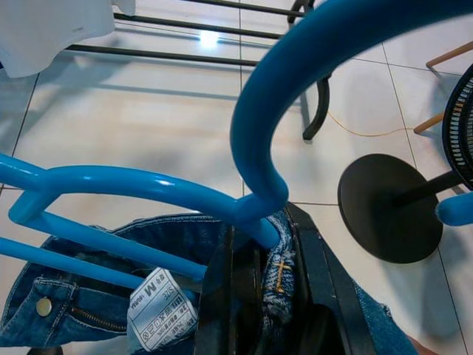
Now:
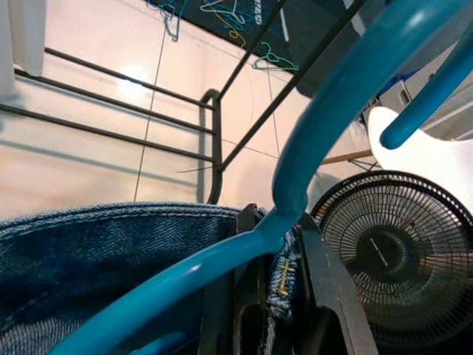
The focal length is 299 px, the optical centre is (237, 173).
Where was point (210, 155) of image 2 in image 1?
hidden
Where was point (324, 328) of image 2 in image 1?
on the gripper
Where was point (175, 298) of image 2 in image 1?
on the gripper
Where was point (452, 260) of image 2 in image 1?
out of view
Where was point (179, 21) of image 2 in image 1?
out of view
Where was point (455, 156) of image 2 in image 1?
out of view
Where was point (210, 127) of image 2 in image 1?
hidden
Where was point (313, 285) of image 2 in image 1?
on the gripper
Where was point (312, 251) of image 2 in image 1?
on the gripper
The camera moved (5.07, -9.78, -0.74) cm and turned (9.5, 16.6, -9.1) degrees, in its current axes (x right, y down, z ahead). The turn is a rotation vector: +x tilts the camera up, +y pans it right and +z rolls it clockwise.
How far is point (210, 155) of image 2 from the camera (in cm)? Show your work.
Same point in image 1: hidden, so can't triangulate
Estimated depth ≈ 100.5 cm
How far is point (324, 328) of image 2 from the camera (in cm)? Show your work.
Same point in image 1: it moves with the camera, so can't triangulate
Estimated depth ≈ 6.3 cm
